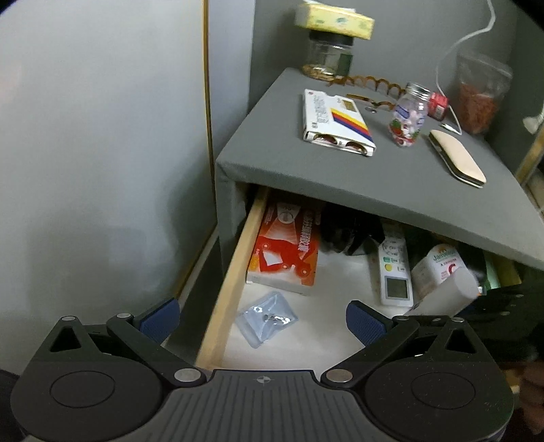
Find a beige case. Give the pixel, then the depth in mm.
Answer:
(457, 157), 232 mm

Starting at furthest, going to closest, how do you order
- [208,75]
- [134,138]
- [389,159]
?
1. [208,75]
2. [134,138]
3. [389,159]

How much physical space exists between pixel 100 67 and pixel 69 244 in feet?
0.60

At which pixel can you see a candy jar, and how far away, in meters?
(408,119), 0.227 meters

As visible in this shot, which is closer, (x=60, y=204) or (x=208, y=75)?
(x=60, y=204)

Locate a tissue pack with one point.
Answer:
(335, 21)

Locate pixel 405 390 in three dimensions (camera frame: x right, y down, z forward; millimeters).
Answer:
(36, 36, 49)

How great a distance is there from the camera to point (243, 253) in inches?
9.49

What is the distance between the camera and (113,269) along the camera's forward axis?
293 millimetres

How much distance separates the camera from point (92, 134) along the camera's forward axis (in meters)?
0.20

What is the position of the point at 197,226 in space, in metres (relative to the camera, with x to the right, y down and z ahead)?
(-0.141, -0.038, 0.533)

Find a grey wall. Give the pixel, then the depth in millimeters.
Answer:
[101, 153], 219 millimeters

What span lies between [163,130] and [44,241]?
22.0cm

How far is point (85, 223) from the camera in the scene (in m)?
0.23

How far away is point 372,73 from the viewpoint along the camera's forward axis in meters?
0.42

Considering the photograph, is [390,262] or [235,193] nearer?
[235,193]

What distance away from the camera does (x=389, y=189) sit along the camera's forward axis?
0.644 feet

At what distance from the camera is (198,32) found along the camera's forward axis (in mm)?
277

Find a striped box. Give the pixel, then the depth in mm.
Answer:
(335,122), 232 mm

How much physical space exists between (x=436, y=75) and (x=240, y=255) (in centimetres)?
57.8

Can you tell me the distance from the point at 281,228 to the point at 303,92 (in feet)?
0.69

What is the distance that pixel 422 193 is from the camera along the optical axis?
7.88 inches

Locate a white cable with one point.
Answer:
[457, 43]
